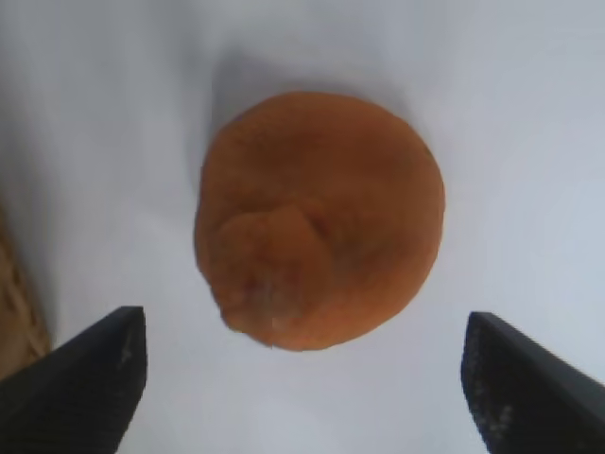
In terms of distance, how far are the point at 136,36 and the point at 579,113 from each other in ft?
0.490

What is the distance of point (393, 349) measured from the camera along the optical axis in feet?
0.639

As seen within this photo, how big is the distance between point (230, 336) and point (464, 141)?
12.3cm

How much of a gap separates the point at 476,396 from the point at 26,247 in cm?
18.2

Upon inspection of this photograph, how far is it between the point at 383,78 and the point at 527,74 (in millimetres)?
46

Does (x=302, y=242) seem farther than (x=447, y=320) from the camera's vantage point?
No

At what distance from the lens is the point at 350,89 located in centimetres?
16.5

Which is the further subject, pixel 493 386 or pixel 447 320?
pixel 447 320

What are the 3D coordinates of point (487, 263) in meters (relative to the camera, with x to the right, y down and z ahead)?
(0.064, 0.017, 0.178)

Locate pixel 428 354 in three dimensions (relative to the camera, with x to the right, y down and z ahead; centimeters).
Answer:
(4.6, 5.4, 19.3)

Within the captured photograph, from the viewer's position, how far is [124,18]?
0.546 feet

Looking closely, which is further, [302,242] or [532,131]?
[532,131]

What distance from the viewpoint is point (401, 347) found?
0.194 m

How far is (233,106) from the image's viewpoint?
0.558ft

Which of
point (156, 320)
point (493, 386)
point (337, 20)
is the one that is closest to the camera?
point (493, 386)

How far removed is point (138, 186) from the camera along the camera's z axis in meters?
0.185

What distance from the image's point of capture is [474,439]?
0.204 metres

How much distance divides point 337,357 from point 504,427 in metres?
0.105

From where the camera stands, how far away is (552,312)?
18.0 cm

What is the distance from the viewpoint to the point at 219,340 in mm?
208

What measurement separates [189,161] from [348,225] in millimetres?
75

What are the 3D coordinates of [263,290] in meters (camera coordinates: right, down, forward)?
(-0.012, 0.019, 0.123)

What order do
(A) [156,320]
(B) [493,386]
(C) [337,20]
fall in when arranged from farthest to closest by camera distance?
(A) [156,320]
(C) [337,20]
(B) [493,386]
